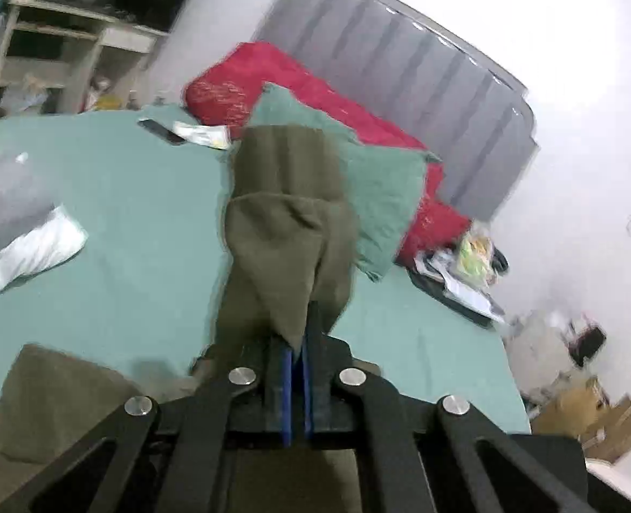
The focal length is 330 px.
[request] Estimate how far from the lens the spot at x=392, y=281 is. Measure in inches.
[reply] approximately 37.1 in
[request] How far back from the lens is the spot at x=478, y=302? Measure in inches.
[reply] approximately 40.0 in
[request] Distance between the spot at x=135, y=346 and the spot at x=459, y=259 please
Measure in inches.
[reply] approximately 41.3 in
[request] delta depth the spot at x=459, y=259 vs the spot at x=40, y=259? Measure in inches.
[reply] approximately 30.7 in
